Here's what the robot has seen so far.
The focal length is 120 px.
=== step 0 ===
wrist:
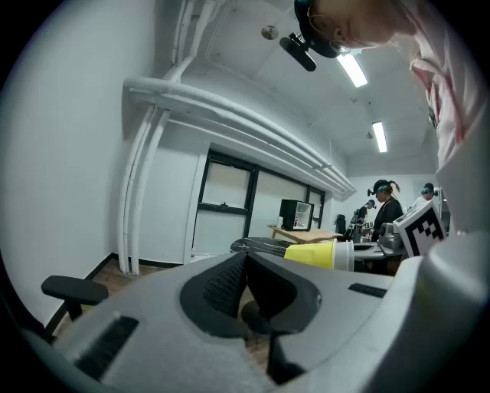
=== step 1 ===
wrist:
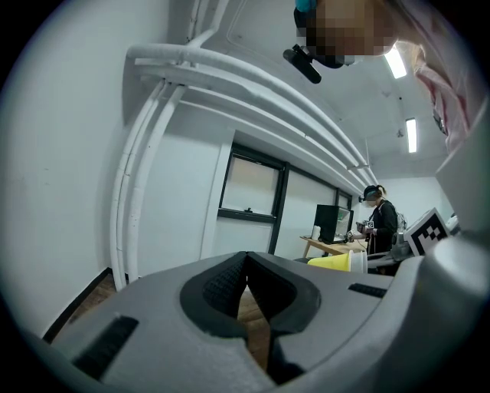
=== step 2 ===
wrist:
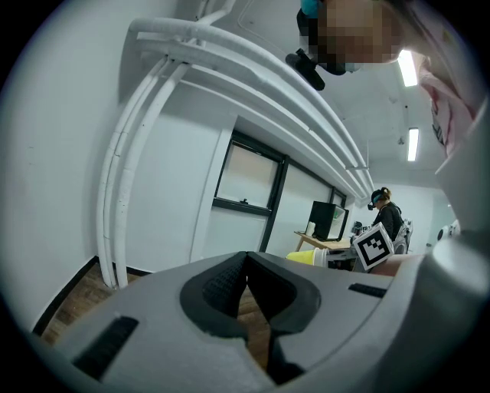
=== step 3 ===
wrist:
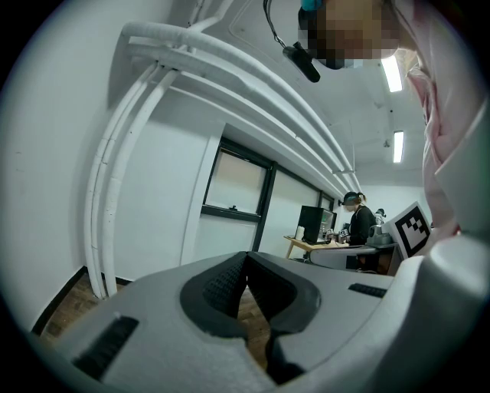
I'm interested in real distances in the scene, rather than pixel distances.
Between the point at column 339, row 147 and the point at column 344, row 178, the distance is 3.9 feet.
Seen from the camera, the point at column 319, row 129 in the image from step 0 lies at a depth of 8.1 feet.
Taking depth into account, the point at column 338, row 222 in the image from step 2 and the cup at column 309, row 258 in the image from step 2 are 5.5 feet apart.
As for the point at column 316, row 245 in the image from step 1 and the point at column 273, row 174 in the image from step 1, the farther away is the point at column 273, row 174 in the image from step 1.
